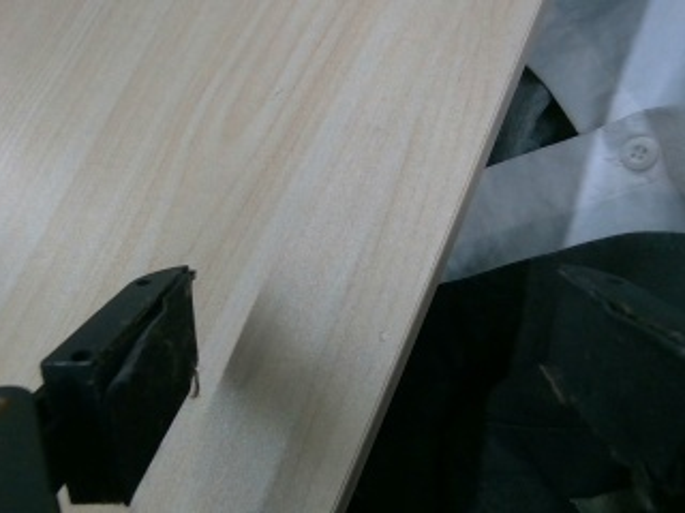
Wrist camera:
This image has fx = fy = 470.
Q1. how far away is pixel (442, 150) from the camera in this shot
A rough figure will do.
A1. about 11 centimeters

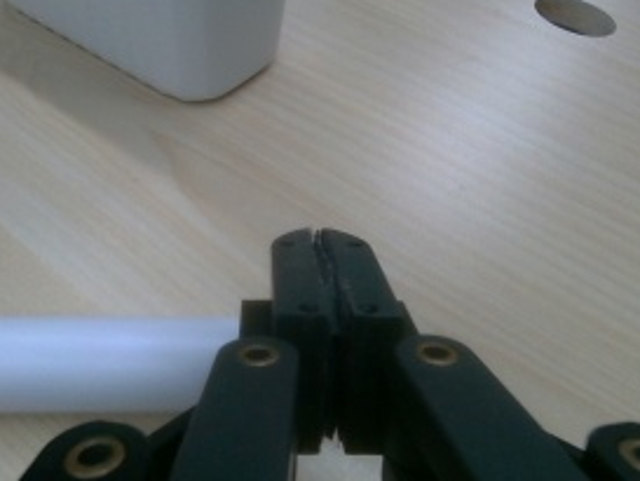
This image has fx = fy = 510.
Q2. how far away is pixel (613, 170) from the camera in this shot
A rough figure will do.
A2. about 24 centimeters

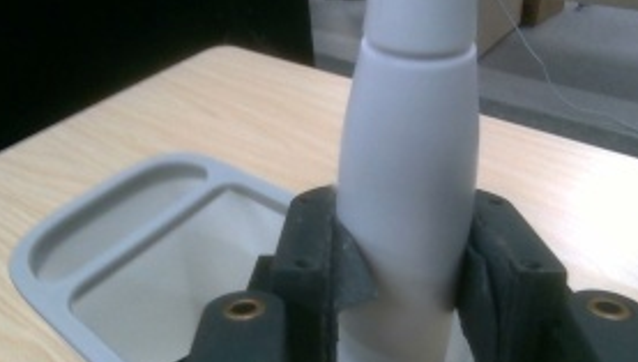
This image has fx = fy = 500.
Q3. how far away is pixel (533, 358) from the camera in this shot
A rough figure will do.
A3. about 7 centimeters

